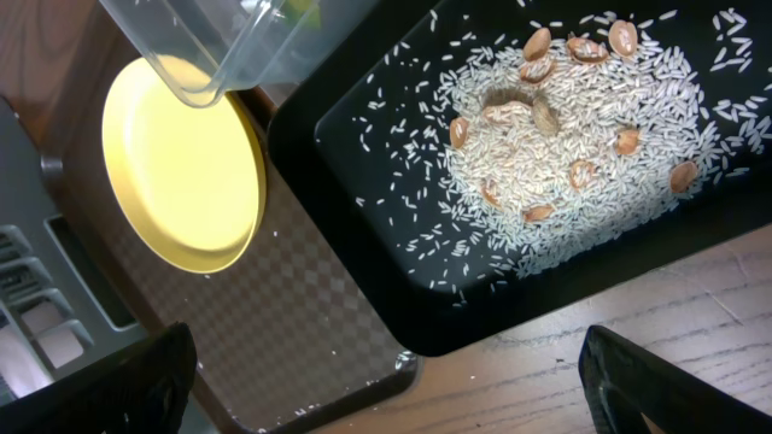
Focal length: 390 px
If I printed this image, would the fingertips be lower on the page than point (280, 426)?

No.

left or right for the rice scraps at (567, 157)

Right.

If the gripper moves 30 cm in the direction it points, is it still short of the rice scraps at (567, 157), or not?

No.

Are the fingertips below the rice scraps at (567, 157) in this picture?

Yes.

